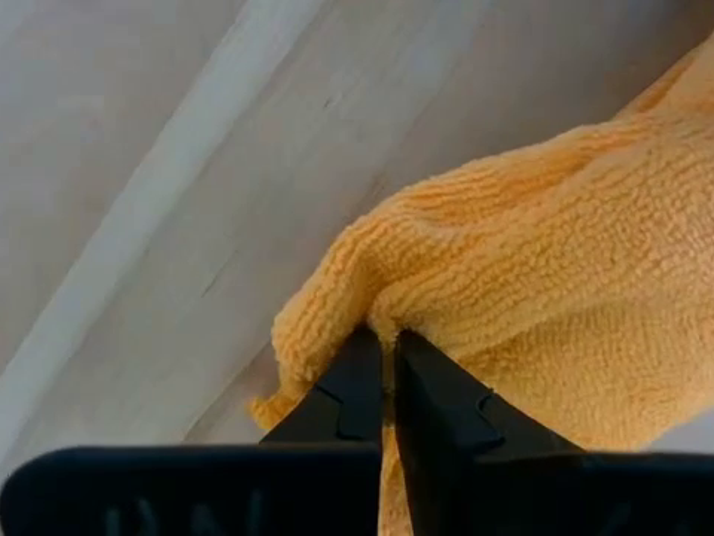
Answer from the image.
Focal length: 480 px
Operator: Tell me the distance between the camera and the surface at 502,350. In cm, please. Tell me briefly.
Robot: 10.8 cm or so.
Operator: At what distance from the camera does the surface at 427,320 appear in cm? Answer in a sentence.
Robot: It's about 10.2 cm away.
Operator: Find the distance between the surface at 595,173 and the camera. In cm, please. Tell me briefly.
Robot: Looks like 10.2 cm.
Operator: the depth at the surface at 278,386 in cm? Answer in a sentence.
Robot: I'd say 11.4 cm.
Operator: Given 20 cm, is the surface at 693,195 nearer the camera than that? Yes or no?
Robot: yes
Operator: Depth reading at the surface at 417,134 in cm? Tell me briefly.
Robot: Maybe 11.2 cm.
